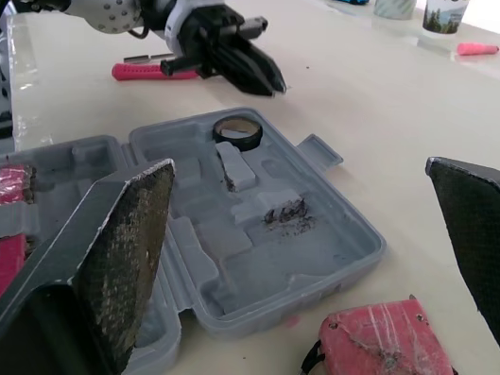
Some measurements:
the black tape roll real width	4.2cm
